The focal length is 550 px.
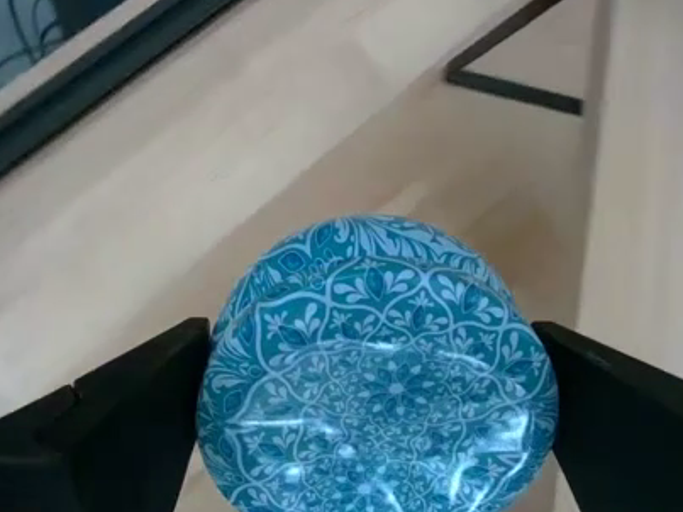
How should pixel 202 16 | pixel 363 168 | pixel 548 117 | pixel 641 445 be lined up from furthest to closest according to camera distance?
pixel 548 117
pixel 363 168
pixel 202 16
pixel 641 445

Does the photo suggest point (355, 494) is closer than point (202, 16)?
Yes

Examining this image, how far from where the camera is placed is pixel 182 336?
9.4 centimetres

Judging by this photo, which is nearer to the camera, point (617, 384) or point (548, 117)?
point (617, 384)

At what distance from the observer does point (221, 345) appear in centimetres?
8.6

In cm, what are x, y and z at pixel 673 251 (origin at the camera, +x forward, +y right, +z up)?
(21.1, 12.5, 0.2)

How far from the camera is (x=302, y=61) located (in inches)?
12.77

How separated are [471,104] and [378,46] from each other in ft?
0.230

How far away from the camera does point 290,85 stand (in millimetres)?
322

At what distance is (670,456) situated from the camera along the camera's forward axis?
7.1cm

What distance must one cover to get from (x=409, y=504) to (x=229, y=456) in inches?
1.29

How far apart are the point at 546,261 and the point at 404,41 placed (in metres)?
0.169

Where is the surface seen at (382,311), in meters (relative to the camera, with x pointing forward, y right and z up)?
(0.082, 0.006, -0.008)

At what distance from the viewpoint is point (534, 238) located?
363 mm

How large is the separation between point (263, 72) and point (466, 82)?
0.428 ft

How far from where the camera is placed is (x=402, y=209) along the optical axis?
33.9 centimetres

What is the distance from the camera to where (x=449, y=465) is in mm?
94

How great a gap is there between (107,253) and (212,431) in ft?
0.767

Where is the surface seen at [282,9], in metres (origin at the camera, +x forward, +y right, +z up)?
(0.321, -0.035, 0.146)

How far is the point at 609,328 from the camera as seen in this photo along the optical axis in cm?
20.3

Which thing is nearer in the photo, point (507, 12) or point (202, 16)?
point (202, 16)

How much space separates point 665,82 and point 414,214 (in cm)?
15.7

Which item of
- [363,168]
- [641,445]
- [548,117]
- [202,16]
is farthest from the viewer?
[548,117]
